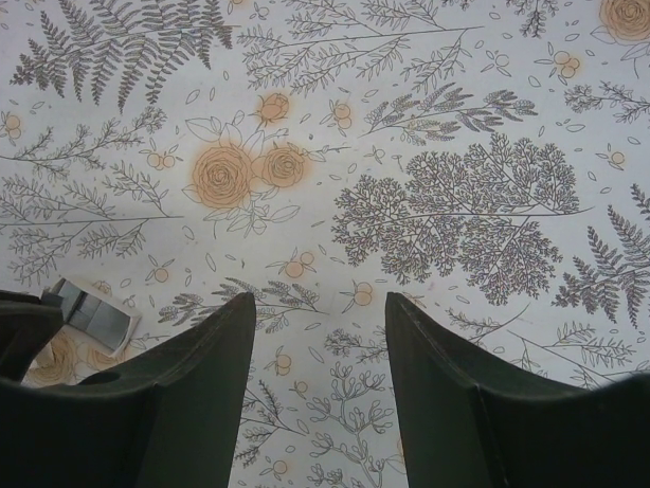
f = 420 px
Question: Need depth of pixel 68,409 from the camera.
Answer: The depth is 4.3 centimeters.

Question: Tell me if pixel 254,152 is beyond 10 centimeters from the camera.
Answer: yes

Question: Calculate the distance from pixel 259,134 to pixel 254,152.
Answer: It's about 1.2 centimeters.

